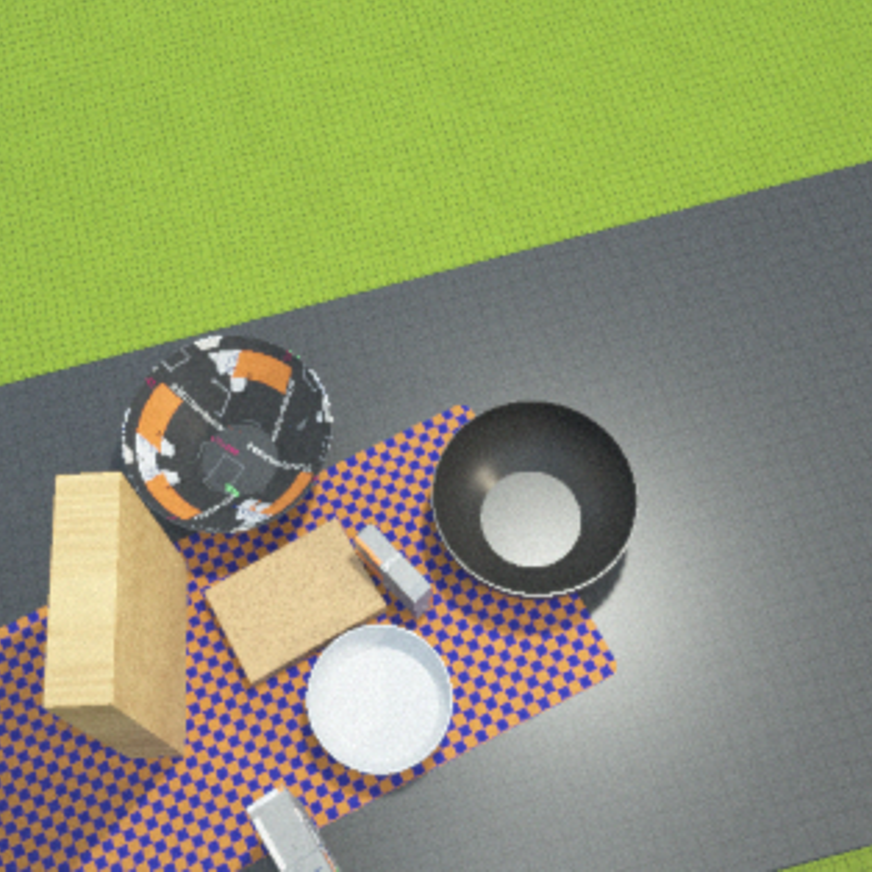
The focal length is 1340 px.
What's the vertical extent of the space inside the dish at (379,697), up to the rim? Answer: ~4cm
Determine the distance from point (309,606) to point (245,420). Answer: ~19cm
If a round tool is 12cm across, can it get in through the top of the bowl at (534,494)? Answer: Yes
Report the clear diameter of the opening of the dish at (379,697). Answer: ~12cm
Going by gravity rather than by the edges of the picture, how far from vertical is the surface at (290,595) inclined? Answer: ~90 degrees
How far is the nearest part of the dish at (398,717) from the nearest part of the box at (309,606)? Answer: ~1cm
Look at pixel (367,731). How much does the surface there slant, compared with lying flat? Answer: ~0 degrees
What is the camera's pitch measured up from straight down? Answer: ~20 degrees
